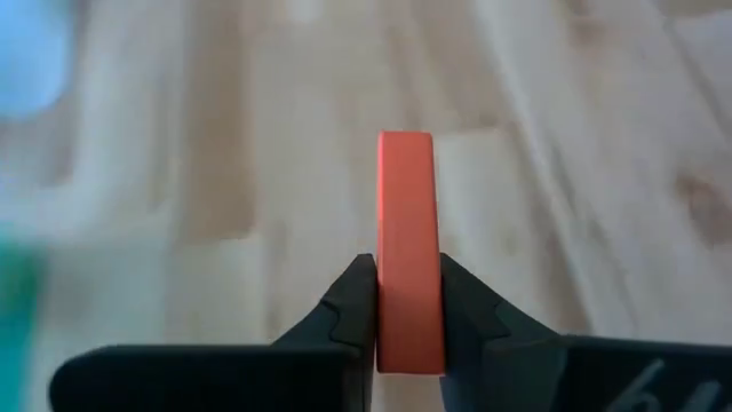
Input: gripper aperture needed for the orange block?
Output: 0.015 m
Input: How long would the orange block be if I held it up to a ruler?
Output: 0.062 m
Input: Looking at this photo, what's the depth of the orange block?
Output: 0.079 m
